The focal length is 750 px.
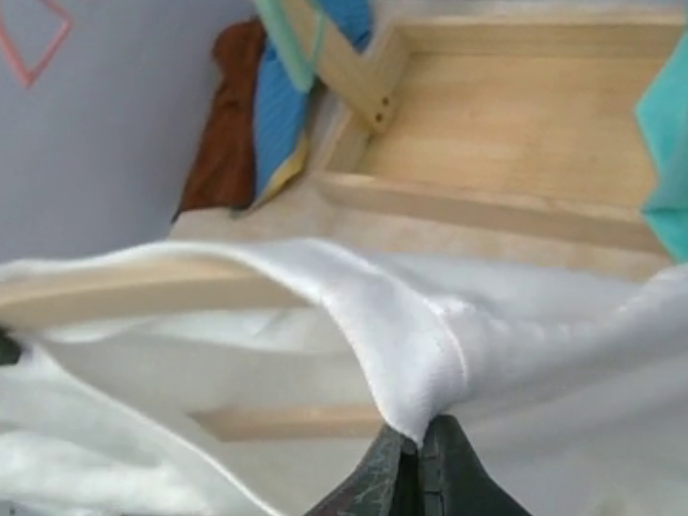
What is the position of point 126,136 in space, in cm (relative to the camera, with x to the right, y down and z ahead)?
(-27.0, -15.2, 100.2)

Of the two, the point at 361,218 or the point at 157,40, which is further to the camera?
the point at 157,40

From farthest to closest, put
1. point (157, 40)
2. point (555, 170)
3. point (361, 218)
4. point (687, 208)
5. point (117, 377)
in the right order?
point (157, 40), point (361, 218), point (555, 170), point (687, 208), point (117, 377)

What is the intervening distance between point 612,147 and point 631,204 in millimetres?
73

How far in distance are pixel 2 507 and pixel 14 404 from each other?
407 millimetres

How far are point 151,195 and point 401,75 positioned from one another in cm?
37.2

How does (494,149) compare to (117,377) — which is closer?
(117,377)

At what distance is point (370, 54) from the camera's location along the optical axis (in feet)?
2.98

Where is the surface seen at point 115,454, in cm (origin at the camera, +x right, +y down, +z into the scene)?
(-8.2, 7.1, 27.6)

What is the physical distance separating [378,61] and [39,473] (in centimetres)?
70.5

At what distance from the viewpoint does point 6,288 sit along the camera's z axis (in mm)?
228

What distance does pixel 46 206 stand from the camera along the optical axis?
94.1 centimetres

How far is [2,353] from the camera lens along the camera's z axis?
0.24m

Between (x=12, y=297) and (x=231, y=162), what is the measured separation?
2.449 ft

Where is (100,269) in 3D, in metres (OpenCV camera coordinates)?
(-0.068, 0.004, 0.221)

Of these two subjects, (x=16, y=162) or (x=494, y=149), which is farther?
(x=16, y=162)

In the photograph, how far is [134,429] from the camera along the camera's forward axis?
0.26 m

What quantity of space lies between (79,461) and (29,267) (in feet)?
0.29

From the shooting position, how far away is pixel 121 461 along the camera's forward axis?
0.28 metres

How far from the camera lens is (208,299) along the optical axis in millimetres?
219

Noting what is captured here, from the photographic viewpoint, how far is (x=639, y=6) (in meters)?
0.82

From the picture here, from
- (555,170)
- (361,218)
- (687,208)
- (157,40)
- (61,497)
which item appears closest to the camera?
(61,497)

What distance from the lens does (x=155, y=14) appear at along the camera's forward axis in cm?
99.9
